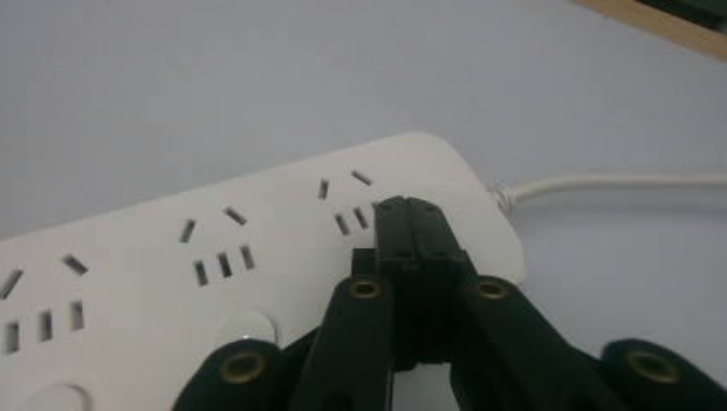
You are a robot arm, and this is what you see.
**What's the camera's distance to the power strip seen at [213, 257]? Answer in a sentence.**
Along the camera's viewing axis, the power strip seen at [213, 257] is 4.2 in out.

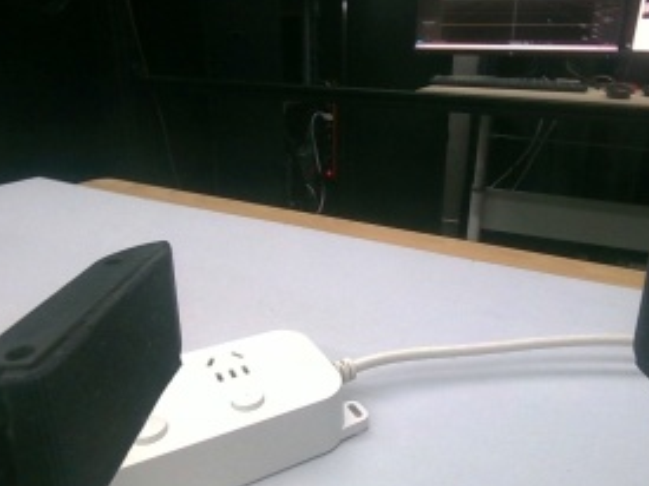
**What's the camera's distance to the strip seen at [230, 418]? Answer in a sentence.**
Along the camera's viewing axis, the strip seen at [230, 418] is 8.7 in out.

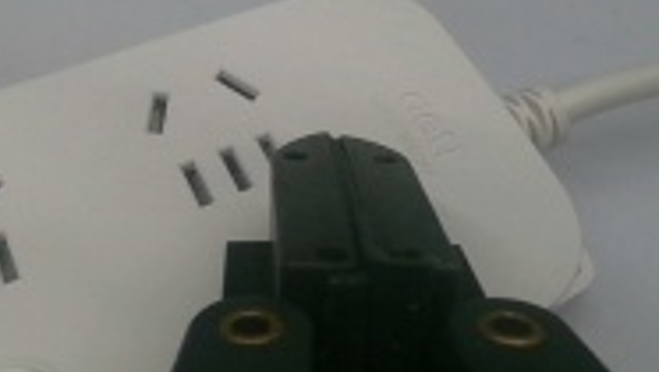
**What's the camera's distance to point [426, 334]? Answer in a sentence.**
Along the camera's viewing axis, point [426, 334] is 3.1 in out.

